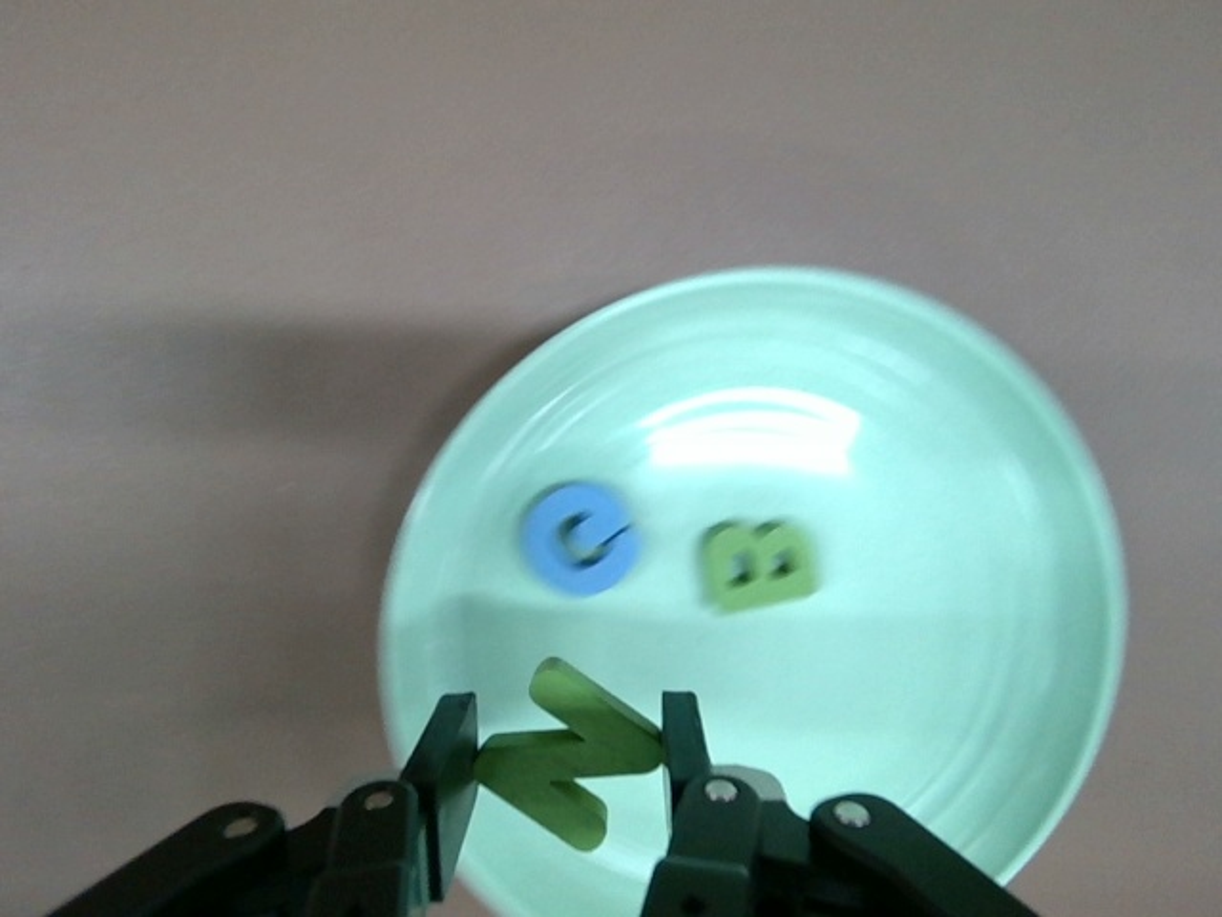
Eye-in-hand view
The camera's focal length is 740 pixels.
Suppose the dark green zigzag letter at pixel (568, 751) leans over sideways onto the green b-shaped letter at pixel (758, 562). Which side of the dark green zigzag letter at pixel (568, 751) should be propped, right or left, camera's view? Right.
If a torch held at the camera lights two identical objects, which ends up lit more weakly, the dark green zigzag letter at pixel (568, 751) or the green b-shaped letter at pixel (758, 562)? The green b-shaped letter.
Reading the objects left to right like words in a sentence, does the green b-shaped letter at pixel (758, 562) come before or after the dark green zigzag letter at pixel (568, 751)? After.
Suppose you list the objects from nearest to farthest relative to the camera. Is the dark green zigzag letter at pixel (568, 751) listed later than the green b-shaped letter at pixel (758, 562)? No.
